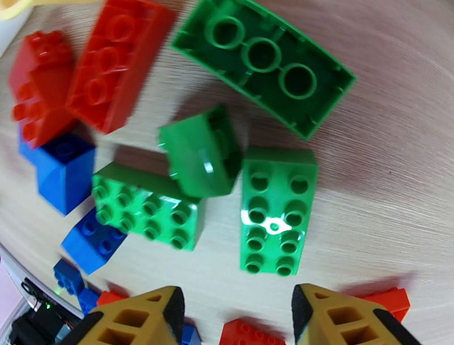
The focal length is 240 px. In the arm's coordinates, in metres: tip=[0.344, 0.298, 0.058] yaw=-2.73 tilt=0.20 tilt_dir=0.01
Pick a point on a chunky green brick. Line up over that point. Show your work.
Chunky green brick: at (280, 176)
Spot straight below the gripper: (249, 256)
Error right in the picture ≈ 0.011 m
Error up in the picture ≈ 0.043 m
Picture right, in the arm's axes = (cos(yaw), sin(yaw)) = (cos(-2.73), sin(-2.73)) = (-0.916, -0.400)
Picture up, in the arm's axes = (-sin(yaw), cos(yaw)) = (0.400, -0.916)
Move = error right * picture right + error up * picture up = 0.011 * (-0.916, -0.400) + 0.043 * (0.400, -0.916) = (0.007, -0.044) m
New position = tip + move = (0.344, 0.298) + (0.007, -0.044) = (0.351, 0.254) m
Length of the move = sqrt(0.007^2 + (-0.044)^2) = 0.045 m
Lined up before moving (within 0.02 m)? 0.045 >= 0.02, so no
